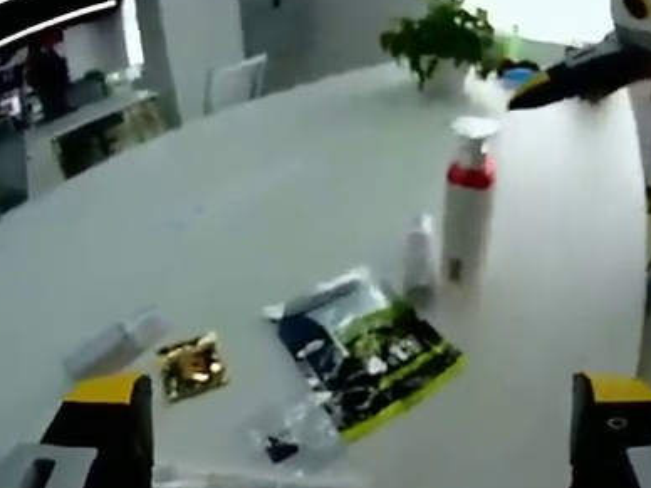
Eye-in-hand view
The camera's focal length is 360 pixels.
1. Range to the surface at <213, 9>?
(A) 63 inches (B) 43 inches (C) 94 inches (D) 139 inches
(C) 94 inches
2. How much larger is the depth of the surface at <180, 181> than that of the surface at <509, 410>?
(A) 31 inches (B) 17 inches
(B) 17 inches
3. Estimate the distance between the camera and the surface at <299, 336>.
(A) 13 inches (B) 5 inches (C) 8 inches
(A) 13 inches
4. If you measured straight from the surface at <363, 37> to the surface at <299, 336> with a ruler, what would you get?
(A) 230 inches (B) 114 inches (C) 56 inches (D) 28 inches
(B) 114 inches
5. What's the range from the camera to the surface at <376, 242>?
(A) 31 inches (B) 5 inches (C) 17 inches (D) 9 inches
(C) 17 inches
6. Between the surface at <363, 37> and the surface at <205, 228>, which is nearer the lens?
(A) the surface at <205, 228> (B) the surface at <363, 37>
(A) the surface at <205, 228>
7. How far does the surface at <213, 9> sit from the surface at <205, 228>?
(A) 231 inches (B) 159 inches (C) 110 inches (D) 75 inches
(C) 110 inches
8. If I drew a straight line from the surface at <376, 242> to the surface at <509, 410>, how long would it be?
(A) 10 inches (B) 19 inches
(A) 10 inches
